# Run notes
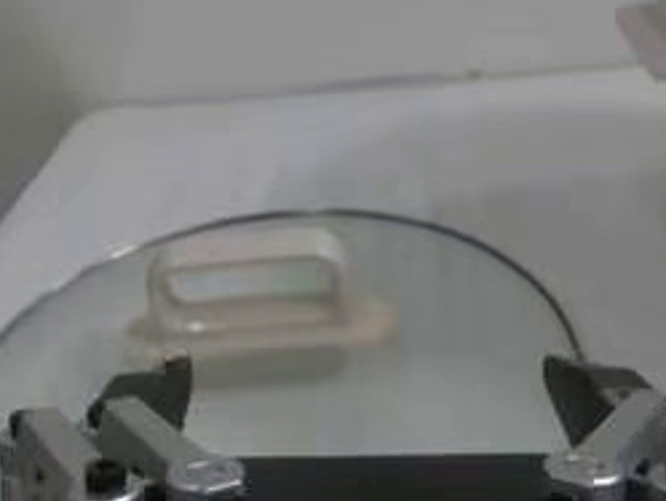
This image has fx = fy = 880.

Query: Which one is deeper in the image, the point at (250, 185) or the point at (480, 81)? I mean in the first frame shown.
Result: point at (480, 81)
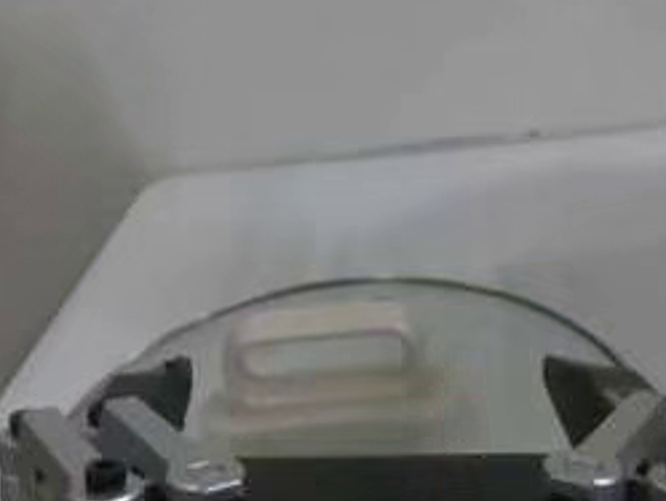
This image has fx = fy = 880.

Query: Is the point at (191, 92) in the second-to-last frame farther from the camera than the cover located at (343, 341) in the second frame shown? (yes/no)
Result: yes
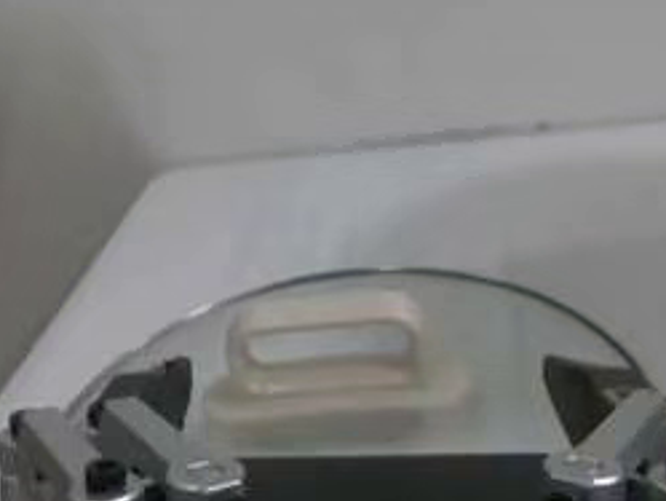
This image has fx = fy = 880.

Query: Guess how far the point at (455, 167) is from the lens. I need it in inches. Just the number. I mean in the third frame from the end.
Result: 22.1
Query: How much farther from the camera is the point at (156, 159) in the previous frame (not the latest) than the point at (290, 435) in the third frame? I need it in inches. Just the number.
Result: 13.5
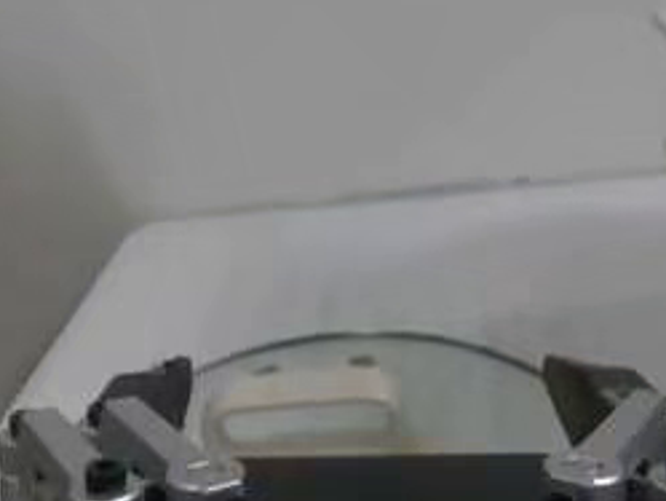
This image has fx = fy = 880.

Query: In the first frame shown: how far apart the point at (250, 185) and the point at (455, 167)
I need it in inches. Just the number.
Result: 5.2
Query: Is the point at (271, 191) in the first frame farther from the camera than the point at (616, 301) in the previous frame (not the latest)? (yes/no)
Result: yes
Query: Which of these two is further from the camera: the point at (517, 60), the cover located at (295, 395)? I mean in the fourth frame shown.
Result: point at (517, 60)
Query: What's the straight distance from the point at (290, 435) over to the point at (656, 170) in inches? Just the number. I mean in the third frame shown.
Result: 13.6
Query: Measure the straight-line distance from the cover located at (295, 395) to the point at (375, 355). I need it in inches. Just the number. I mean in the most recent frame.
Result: 5.5
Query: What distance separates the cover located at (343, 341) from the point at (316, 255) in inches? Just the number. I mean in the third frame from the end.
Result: 7.7
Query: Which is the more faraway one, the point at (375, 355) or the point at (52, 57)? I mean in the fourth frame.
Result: point at (52, 57)
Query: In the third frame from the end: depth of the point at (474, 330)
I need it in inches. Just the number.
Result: 18.5
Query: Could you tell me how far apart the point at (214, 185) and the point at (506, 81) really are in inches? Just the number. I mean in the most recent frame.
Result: 9.8
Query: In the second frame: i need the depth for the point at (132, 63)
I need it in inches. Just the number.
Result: 27.5
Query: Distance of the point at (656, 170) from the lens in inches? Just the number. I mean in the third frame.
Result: 23.7
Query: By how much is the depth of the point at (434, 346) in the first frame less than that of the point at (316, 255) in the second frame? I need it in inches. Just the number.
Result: 6.7
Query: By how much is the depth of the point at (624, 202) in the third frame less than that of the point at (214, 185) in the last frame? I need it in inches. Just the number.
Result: 5.9
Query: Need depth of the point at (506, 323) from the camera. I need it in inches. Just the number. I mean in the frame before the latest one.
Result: 18.2
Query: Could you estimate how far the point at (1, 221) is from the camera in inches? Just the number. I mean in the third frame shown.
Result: 30.9
